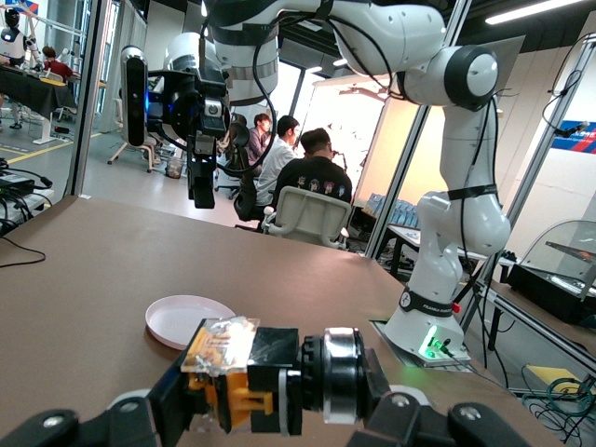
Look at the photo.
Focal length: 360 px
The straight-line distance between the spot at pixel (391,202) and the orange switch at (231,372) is 1.548 m.
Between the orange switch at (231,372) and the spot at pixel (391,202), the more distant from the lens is the spot at pixel (391,202).
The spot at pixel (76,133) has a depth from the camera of 1.207 m.
